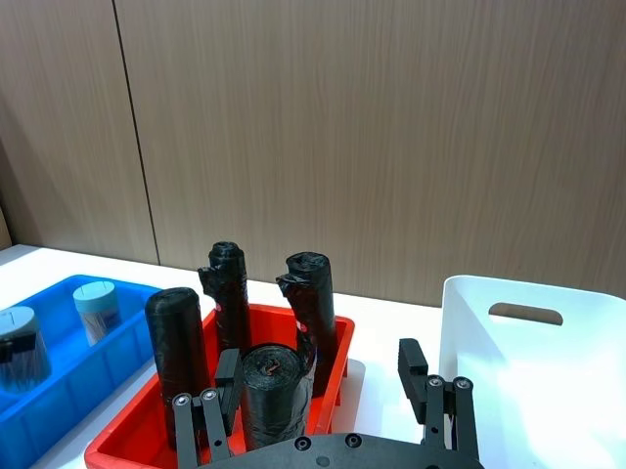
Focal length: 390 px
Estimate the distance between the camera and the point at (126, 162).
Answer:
695 mm.
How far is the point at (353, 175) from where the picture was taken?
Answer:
580 mm.
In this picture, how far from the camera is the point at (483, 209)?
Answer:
541 mm.
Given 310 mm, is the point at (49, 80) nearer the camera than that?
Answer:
No.
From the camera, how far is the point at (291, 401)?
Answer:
236 mm.
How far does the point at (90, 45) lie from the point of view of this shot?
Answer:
627 mm.
